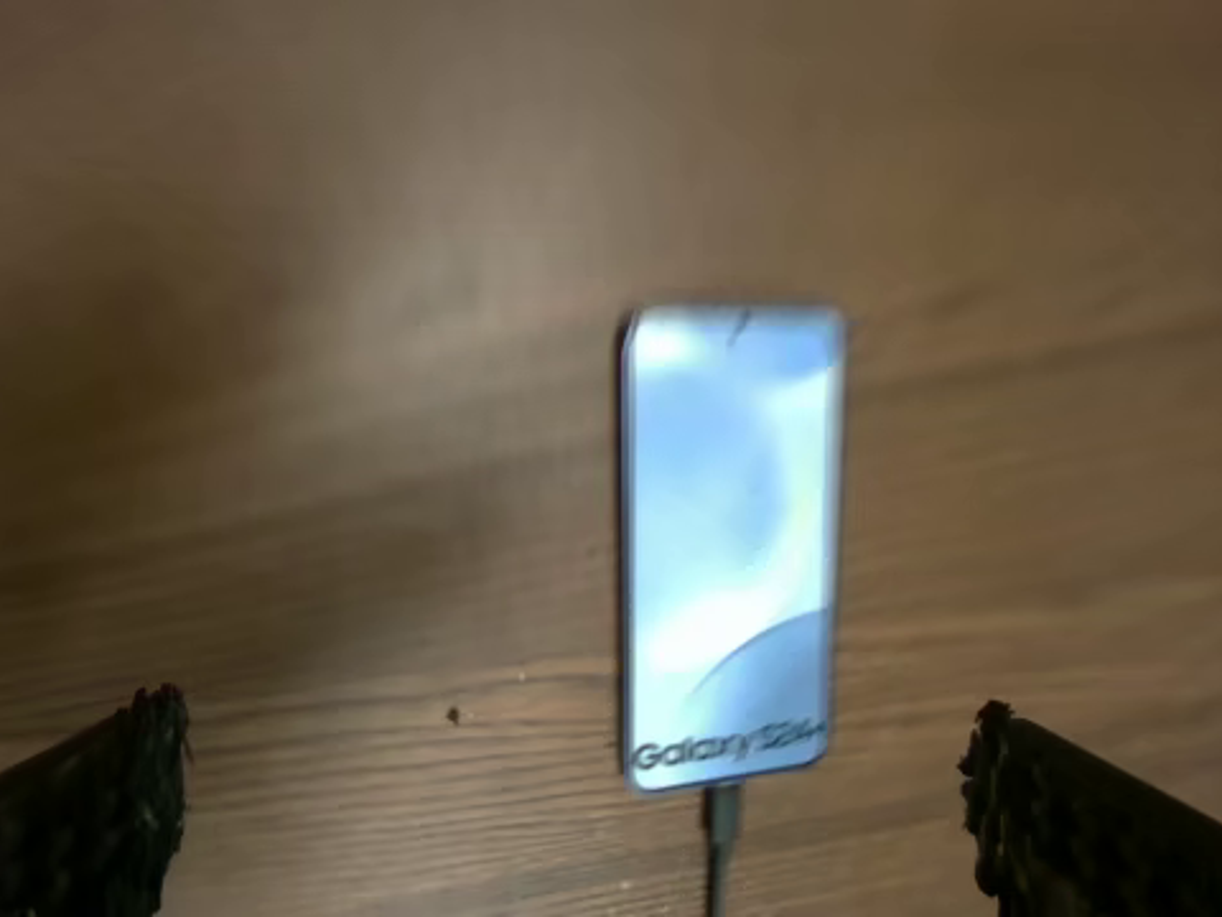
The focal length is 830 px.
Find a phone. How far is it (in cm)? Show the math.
Position in the image: (731, 368)
Edges: (718, 780), (735, 307)
Size in the image = √((735 - 718)² + (780 - 307)²) = 473 px
Real size ≈ 15.8 cm
Distance from the camera = focal length · real size / size in the image = 830 · 15.8 / 473 = 27.7 cm
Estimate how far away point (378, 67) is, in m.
0.231
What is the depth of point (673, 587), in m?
0.267
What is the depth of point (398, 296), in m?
0.240
